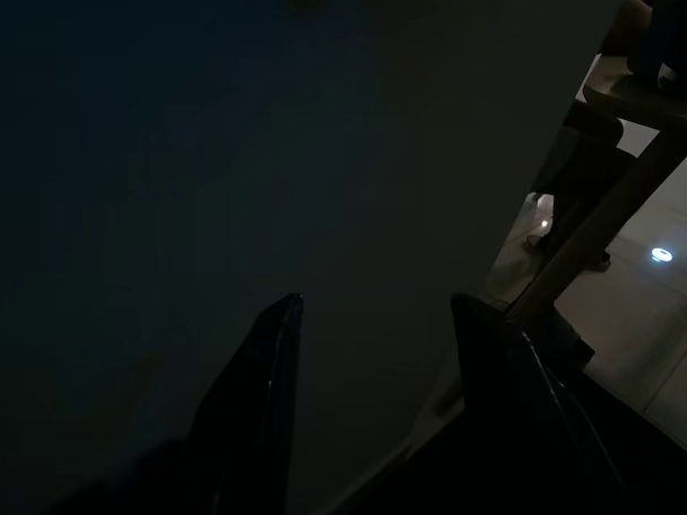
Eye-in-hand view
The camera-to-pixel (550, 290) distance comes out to 84.7 centimetres.
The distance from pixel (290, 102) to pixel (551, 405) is 18.4 centimetres.
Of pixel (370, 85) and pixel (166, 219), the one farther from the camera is pixel (370, 85).
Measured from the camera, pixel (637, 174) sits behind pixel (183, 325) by 42.7 centimetres.
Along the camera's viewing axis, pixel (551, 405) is 7.2 centimetres out.
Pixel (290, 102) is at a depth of 21.6 centimetres.
